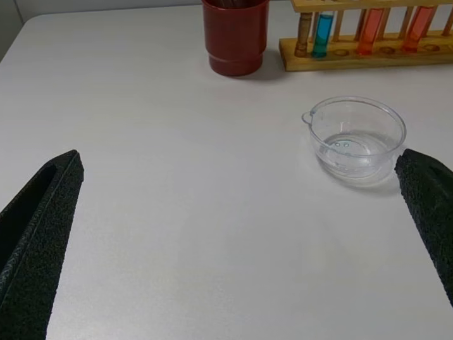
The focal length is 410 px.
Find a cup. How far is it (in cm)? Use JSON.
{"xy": [235, 26], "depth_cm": 46.4}
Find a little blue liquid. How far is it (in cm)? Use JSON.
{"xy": [325, 18], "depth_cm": 47.2}
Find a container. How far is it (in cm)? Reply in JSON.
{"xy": [356, 126], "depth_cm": 42.4}
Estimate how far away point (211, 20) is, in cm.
47.3
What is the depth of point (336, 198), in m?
0.364
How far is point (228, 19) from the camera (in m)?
0.459
